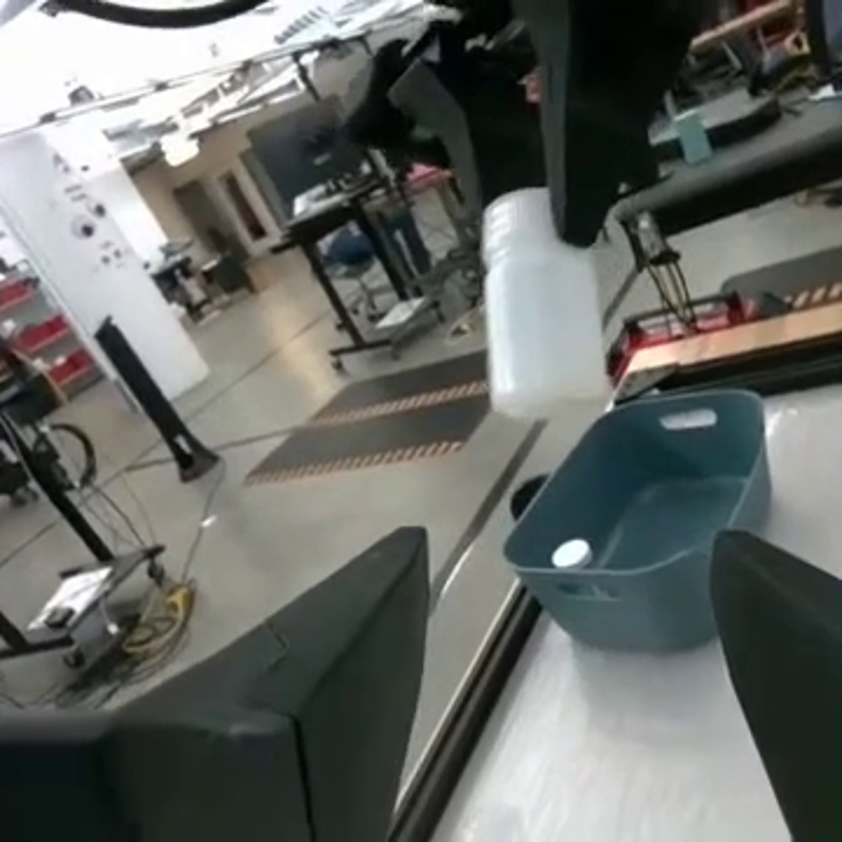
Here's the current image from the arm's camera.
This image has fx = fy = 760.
Relative to the teal bin at (656, 482), where is the round white cap at (574, 553) along the camera's left/right, up/down and forward/back axes? [inches]
Left by 3.1 in, then down by 1.5 in, then back by 4.9 in
Is the white-capped bottle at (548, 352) less broad than 0.67 in? Write 1 for yes and 0 for no.
0
Toward the round white cap at (574, 553): does the white-capped bottle go closer to the camera or farther from the camera?
Farther
The teal bin at (656, 482) is the goal: which vertical direction on screen gets the white-capped bottle there?
Down
Which side of the image should the white-capped bottle move toward to become horizontally centred?
Left
